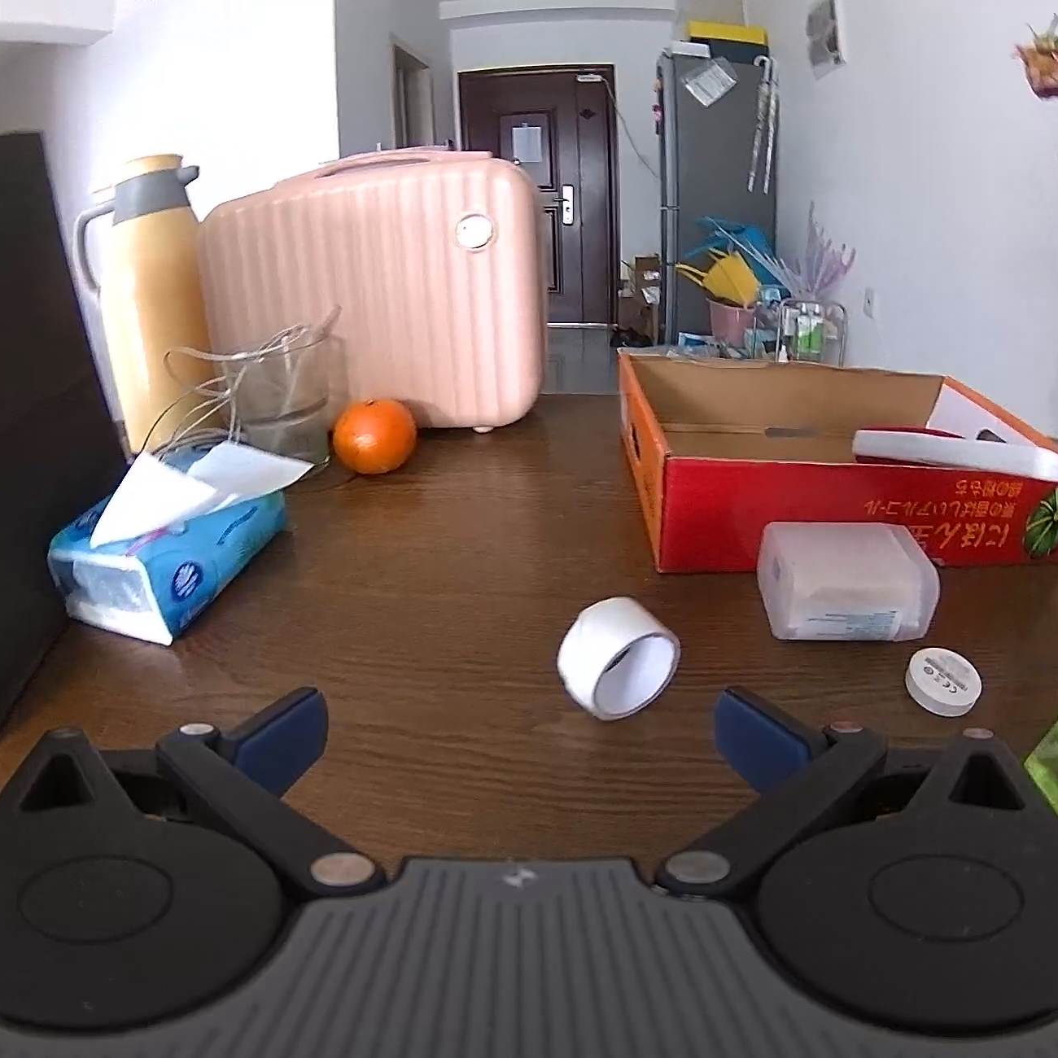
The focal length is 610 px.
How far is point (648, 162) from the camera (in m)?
3.77
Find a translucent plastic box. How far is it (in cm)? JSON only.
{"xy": [831, 578], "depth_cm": 25.8}
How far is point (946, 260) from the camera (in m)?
1.09
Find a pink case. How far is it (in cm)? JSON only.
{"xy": [424, 244], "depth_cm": 42.7}
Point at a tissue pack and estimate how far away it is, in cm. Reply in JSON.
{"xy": [148, 585], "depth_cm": 26.8}
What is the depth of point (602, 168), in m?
3.86
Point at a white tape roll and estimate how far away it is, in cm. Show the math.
Location: (614, 637)
Edges: (577, 703), (652, 617)
Span in pixels = √((652 − 577)² + (703 − 617)²) = 114 px
True span ≈ 4.4 cm
Depth = focal length × true span / span in pixels = 610 × 4.4 / 114 = 23.5 cm
